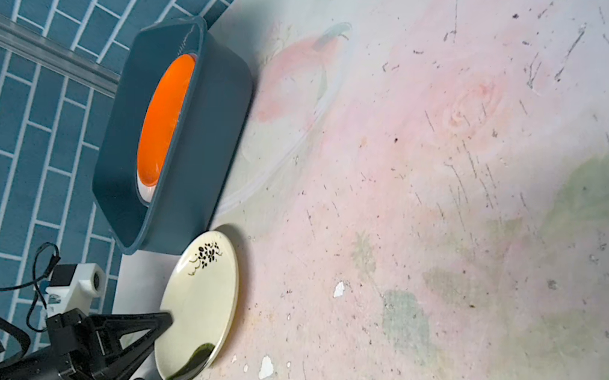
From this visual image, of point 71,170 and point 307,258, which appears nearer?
point 307,258

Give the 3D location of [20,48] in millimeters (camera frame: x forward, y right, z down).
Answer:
(795, -471, -209)

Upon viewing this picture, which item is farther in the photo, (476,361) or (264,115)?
(264,115)

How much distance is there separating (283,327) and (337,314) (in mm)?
65

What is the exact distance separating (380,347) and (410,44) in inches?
8.00

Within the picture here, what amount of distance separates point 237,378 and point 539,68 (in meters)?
0.32

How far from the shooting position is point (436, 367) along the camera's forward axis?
0.680 feet

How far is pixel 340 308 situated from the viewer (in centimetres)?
28.0

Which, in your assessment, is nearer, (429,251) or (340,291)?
(429,251)

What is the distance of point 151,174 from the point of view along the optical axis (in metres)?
0.53

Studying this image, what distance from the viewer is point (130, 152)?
71.9cm

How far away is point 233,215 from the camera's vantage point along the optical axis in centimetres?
44.7

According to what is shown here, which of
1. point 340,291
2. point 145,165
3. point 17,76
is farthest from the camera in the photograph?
point 17,76

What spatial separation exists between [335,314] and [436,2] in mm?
217

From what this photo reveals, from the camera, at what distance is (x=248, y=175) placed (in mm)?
448

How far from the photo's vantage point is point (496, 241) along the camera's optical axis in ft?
0.68

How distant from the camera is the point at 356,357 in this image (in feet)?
0.83

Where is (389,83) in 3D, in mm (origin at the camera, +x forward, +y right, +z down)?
(315, 65, -70)

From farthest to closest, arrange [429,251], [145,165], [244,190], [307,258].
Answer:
[145,165] → [244,190] → [307,258] → [429,251]

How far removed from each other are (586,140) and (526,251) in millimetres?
56

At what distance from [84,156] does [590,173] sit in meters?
0.83

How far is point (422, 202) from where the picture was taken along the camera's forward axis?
0.833 ft

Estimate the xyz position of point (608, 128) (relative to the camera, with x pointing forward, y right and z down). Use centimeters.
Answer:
(18.3, 14.1, -2.6)
